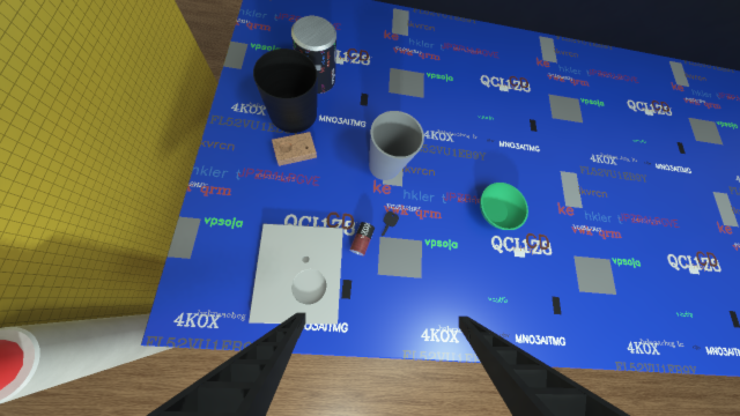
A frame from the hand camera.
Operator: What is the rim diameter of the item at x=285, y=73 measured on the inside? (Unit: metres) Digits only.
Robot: 0.094
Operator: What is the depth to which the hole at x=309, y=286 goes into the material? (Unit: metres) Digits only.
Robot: 0.009
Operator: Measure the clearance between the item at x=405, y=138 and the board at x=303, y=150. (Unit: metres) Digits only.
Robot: 0.094
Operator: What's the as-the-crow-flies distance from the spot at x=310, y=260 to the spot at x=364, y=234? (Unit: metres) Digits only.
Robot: 0.096
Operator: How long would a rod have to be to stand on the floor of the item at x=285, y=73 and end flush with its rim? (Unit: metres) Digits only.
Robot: 0.098
